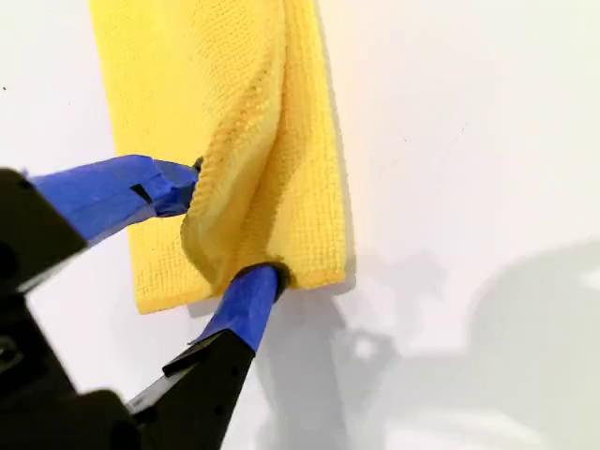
> Camera-to-spot at (440, 66) range?
Looks like 138 millimetres.
> What distance is there between the spot at (586, 187) and the spot at (440, 66)?
It's about 57 millimetres.
> Tell me how far into the scene the spot at (501, 363) sits, measured from the camera.
Around 135 millimetres.
> How far back from the lens is the spot at (423, 183)?
About 144 millimetres from the camera.
> Which would the camera see as farther away: the spot at (372, 85) or the spot at (550, 301)?
The spot at (372, 85) sits farther back.
> distance from camera to the spot at (586, 187)?
119 millimetres, roughly.
